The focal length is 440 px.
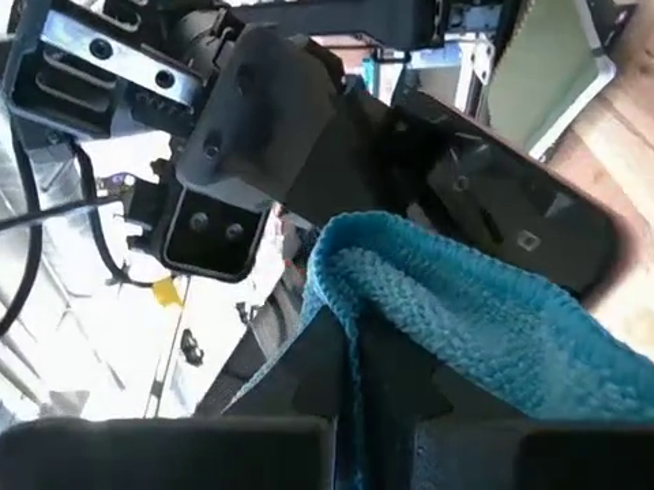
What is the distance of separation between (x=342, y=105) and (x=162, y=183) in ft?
0.31

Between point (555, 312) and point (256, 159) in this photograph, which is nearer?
point (555, 312)

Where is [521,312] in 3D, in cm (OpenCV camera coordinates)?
(4.0, 1.4, 9.3)

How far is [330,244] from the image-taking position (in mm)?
105

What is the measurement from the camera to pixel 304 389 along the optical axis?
64mm

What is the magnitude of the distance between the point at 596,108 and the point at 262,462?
43.4 cm

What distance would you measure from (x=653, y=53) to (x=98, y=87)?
354mm

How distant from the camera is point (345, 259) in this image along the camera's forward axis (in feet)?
0.34

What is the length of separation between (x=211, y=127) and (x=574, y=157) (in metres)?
0.38

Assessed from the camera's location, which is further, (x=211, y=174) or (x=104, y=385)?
(x=104, y=385)

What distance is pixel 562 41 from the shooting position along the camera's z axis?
0.38m

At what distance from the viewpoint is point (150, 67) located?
140 millimetres

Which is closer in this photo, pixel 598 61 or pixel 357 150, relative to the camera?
pixel 357 150

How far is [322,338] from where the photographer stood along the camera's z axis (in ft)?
0.28

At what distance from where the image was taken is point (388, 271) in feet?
0.33

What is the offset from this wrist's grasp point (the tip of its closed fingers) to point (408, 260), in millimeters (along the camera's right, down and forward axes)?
(13, -16, -5)

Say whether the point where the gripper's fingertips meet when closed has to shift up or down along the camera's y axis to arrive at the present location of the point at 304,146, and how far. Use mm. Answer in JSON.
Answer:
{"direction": "up", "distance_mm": 51}

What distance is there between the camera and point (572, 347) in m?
0.09

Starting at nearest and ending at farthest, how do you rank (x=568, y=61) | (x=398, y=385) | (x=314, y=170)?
(x=398, y=385)
(x=314, y=170)
(x=568, y=61)

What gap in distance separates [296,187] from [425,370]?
0.08 m

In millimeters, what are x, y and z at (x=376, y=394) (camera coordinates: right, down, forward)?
(8, 25, 75)

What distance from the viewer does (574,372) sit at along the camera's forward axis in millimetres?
85

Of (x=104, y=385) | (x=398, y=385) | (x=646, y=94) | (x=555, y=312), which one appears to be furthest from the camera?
(x=104, y=385)

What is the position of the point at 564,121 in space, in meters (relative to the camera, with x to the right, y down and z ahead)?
(0.208, -0.108, 0.392)

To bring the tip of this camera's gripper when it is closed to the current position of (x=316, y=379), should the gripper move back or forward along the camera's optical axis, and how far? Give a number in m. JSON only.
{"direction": "back", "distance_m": 0.042}

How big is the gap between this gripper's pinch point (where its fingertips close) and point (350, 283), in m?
0.01

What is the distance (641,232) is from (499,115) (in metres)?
0.23
